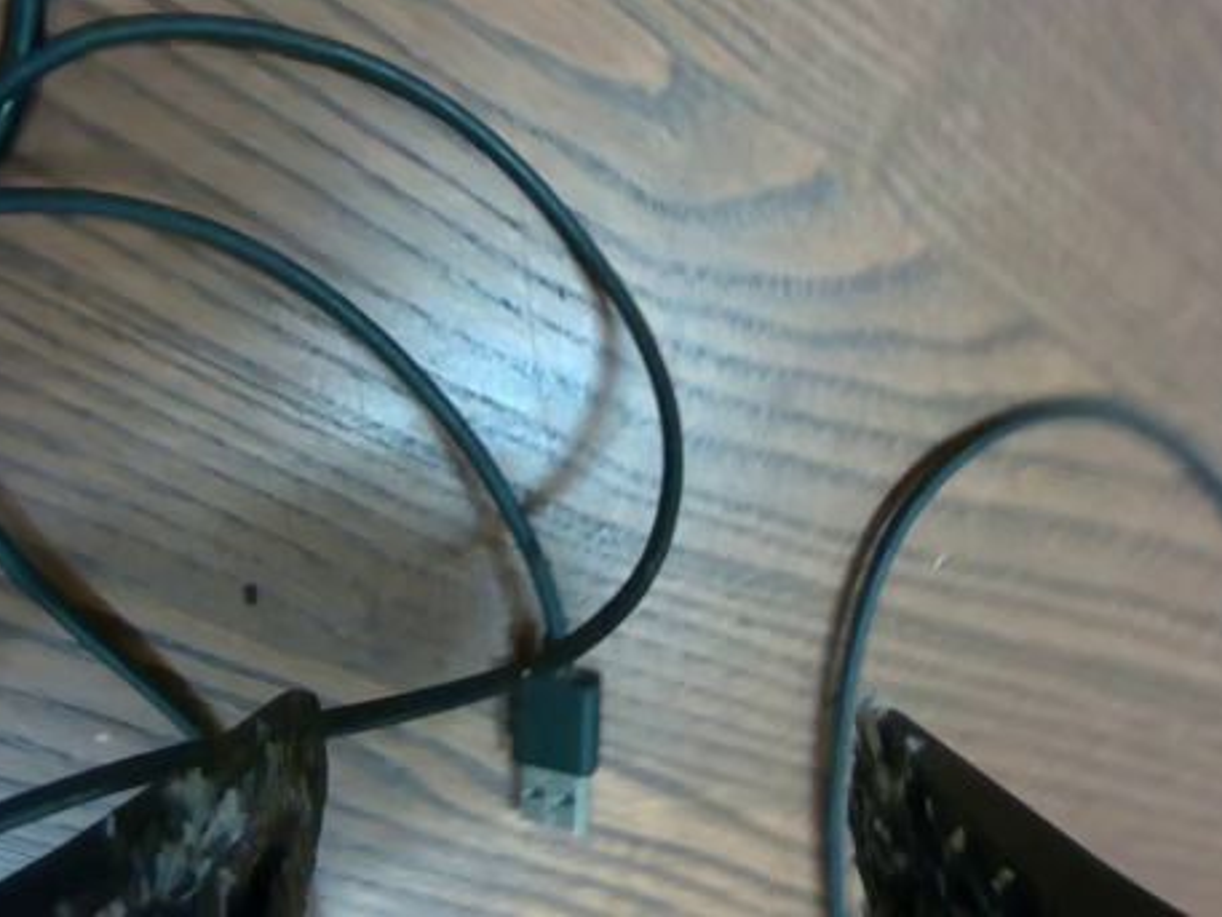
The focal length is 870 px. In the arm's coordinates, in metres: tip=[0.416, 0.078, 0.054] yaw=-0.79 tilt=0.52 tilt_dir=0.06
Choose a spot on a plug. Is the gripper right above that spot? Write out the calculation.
Plug: pixel (554, 704)
Spot straight below the gripper: (472, 603)
Gap right in the picture ≈ 0.012 m
Gap up in the picture ≈ -0.016 m
Picture right, in the arm's axes = (cos(yaw), sin(yaw)) = (cos(-0.79), sin(-0.79)) = (0.704, -0.710)
Picture up, in the arm's axes = (-sin(yaw), cos(yaw)) = (0.710, 0.704)
Move = gap right · picture right + gap up · picture up = 0.012 · (0.704, -0.710) + (-0.016) · (0.710, 0.704) = (-0.003, -0.020) m
New position = tip + move = (0.416, 0.078) + (-0.003, -0.020) = (0.413, 0.058) m
Length of the move = √((-0.003)² + (-0.020)²) = 0.02022 m
Lined up (within 0.02 m)? 0.02022 ≥ 0.02, so no
